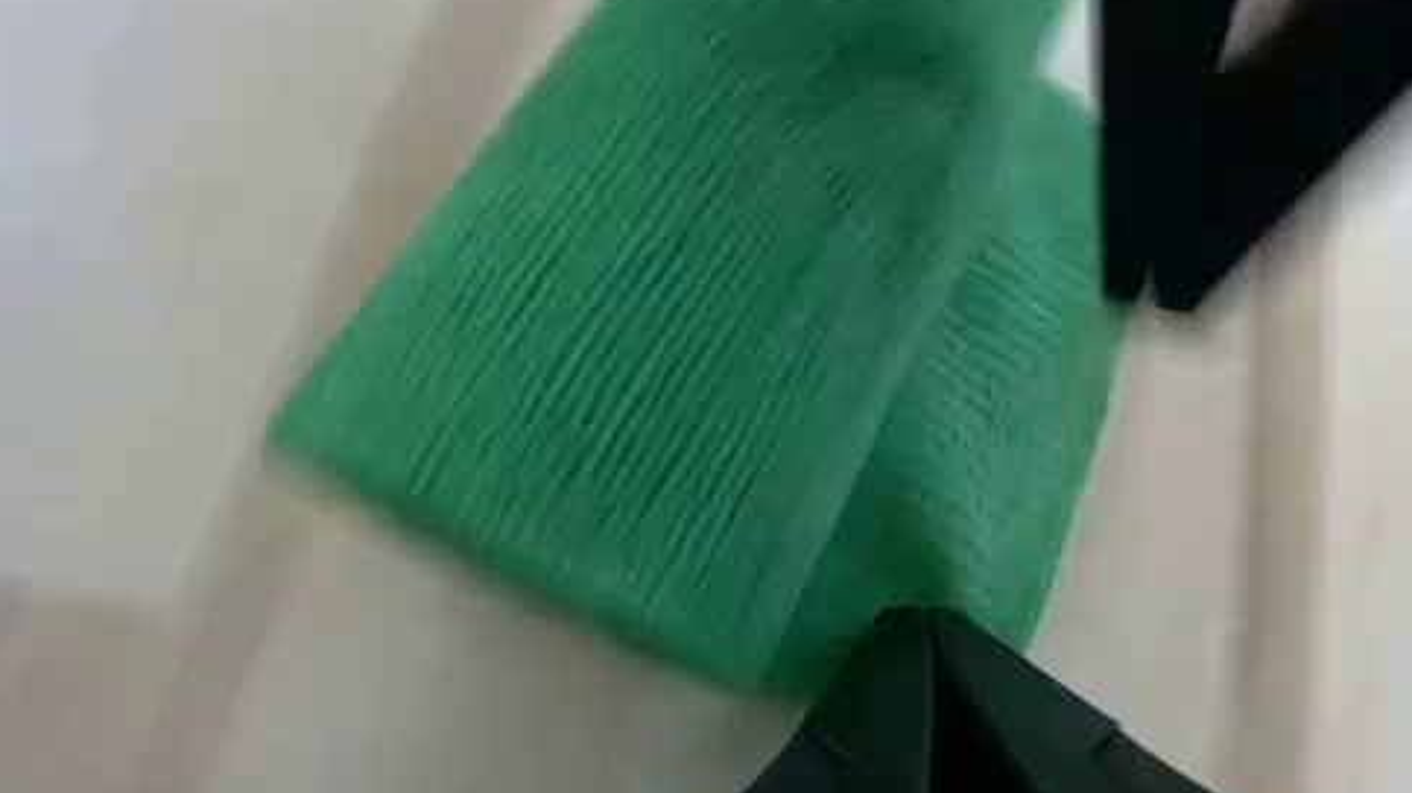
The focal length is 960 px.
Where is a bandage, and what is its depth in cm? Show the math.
Pixel: (711, 361)
Edges: (493, 133), (1097, 435)
Size in the image = √((1097 - 493)² + (435 - 133)²) = 675 px
Physical size ≈ 8.2 cm
Depth = focal length · physical size / size in the image = 960 · 8.2 / 675 = 11.7 cm
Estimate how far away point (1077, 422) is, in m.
0.123
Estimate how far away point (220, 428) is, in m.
0.102
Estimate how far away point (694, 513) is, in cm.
10.3
